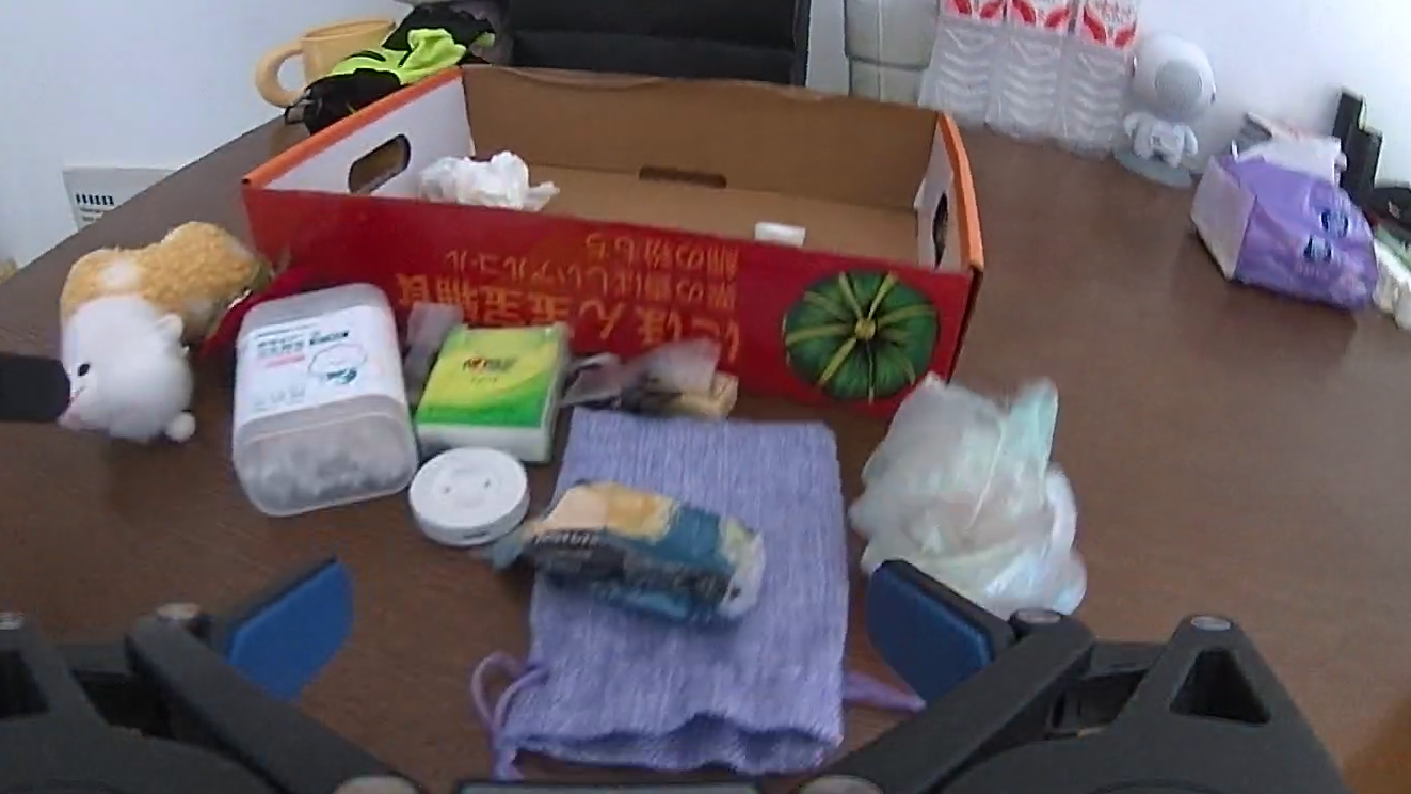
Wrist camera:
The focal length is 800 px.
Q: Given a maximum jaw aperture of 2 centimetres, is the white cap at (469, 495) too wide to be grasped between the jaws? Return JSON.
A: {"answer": true}
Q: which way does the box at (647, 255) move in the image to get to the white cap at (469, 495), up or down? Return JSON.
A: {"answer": "down"}
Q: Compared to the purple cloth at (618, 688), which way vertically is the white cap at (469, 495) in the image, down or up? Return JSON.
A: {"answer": "up"}
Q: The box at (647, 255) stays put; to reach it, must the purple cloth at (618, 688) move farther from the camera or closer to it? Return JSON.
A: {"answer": "farther"}
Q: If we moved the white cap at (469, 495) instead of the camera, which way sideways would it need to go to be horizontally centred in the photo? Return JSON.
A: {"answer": "right"}
